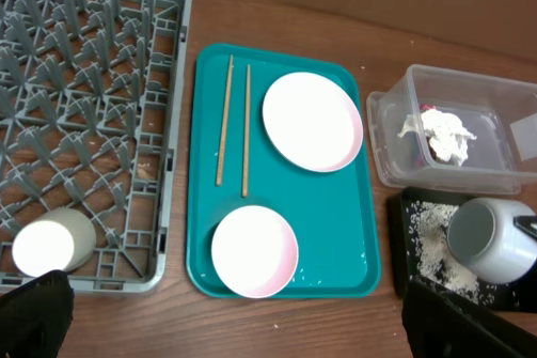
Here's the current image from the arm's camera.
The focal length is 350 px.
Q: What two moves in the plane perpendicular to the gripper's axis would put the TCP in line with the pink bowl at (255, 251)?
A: 23 mm to the right, 245 mm down
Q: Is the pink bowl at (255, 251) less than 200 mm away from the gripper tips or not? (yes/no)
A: No
